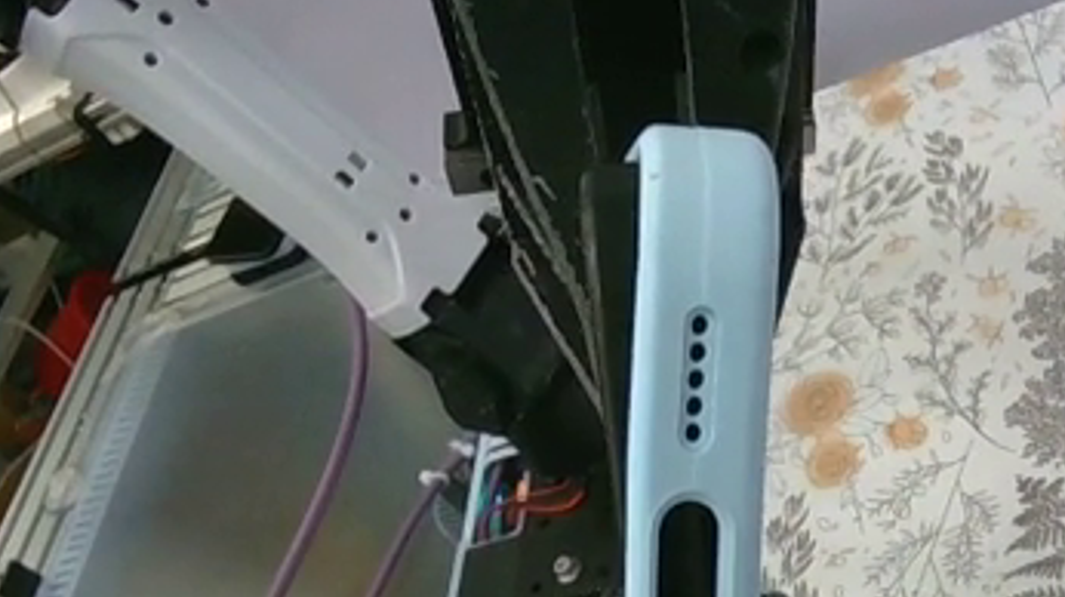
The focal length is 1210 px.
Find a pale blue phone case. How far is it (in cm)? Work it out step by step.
Pixel: (709, 186)
Edges: (625, 514), (760, 517)
Span in the image = sqrt((760 - 625)**2 + (517 - 514)**2) = 135 px
Actual span ~ 1.1 cm
Depth = focal length * actual span / span in the image = 1210 * 1.1 / 135 = 9.9 cm
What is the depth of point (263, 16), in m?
0.809
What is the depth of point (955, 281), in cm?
62.2
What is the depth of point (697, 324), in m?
0.101
